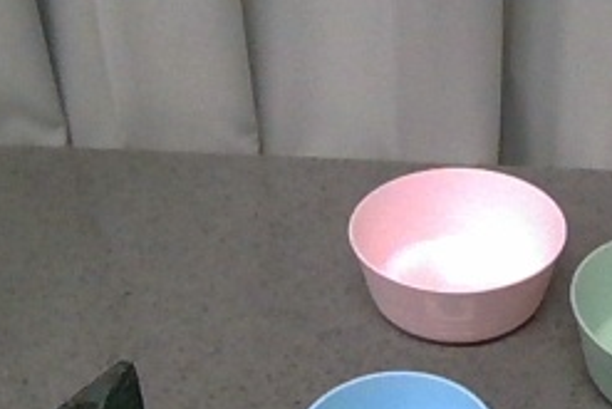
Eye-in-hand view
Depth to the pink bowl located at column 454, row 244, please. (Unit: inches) I'd estimate 23.9 in.
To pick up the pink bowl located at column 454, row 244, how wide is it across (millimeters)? 113 mm wide.
